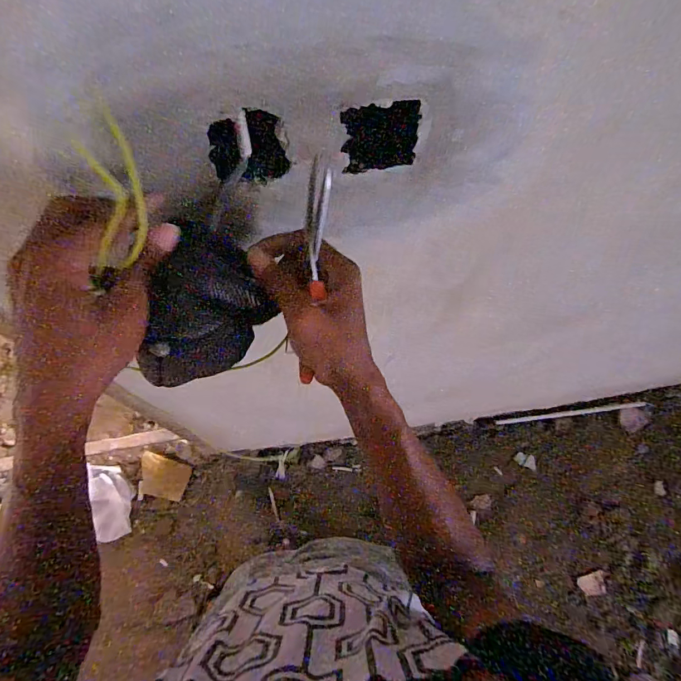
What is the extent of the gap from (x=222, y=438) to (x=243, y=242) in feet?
3.921

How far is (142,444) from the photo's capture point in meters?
1.352

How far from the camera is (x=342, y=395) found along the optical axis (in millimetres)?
331

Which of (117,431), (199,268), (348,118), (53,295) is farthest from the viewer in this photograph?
(117,431)

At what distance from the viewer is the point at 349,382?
329 millimetres

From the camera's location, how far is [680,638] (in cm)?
127.7

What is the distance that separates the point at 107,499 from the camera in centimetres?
131.4

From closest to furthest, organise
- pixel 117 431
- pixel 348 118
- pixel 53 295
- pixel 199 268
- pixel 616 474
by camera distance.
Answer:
pixel 53 295, pixel 348 118, pixel 199 268, pixel 616 474, pixel 117 431

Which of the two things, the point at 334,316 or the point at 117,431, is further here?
the point at 117,431

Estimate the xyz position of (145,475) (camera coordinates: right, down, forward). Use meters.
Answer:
(-0.674, 0.468, 1.372)

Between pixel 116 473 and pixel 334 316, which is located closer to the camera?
pixel 334 316

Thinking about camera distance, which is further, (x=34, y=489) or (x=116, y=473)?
(x=116, y=473)

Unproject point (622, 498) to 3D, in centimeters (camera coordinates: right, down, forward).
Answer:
(93.9, 52.7, 132.1)

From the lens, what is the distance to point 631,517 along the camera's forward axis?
1319mm

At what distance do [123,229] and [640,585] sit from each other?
73.16 inches

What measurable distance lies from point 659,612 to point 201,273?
6.049ft

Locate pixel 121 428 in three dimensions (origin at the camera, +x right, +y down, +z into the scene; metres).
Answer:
(-0.804, 0.324, 1.454)

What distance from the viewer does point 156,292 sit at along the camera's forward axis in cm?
30.4

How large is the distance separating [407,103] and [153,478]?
145.5 centimetres

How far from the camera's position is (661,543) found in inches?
49.94

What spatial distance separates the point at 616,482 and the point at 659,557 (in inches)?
10.07

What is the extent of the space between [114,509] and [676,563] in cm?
179.7

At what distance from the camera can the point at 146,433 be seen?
1355 mm
